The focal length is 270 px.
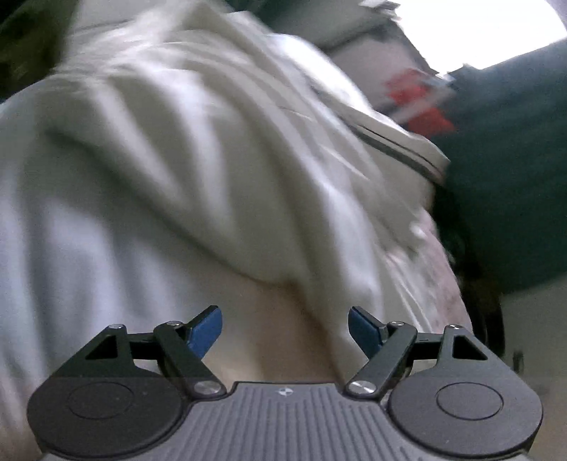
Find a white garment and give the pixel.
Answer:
[177,159]

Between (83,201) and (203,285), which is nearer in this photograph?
(83,201)

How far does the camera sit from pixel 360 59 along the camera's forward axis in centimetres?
127.1

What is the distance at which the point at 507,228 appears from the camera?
4.492 feet

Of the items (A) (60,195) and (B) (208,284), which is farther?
(B) (208,284)

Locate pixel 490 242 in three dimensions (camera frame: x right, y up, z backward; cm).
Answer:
(146.4, 2.4, -148.4)

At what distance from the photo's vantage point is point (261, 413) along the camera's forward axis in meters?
0.051

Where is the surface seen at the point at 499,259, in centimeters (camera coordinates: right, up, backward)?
(158.9, -9.9, -150.8)

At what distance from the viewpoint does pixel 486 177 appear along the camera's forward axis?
1290mm

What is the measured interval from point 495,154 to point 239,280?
68.66 inches

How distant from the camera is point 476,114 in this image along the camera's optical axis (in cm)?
110.6

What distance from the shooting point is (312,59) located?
0.412 m

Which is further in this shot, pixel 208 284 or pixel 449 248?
pixel 449 248

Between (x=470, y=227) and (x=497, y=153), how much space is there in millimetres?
554

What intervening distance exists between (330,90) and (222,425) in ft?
1.584

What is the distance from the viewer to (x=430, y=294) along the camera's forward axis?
1.770 feet

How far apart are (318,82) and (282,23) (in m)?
1.443

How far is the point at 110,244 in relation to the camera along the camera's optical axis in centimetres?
13.7
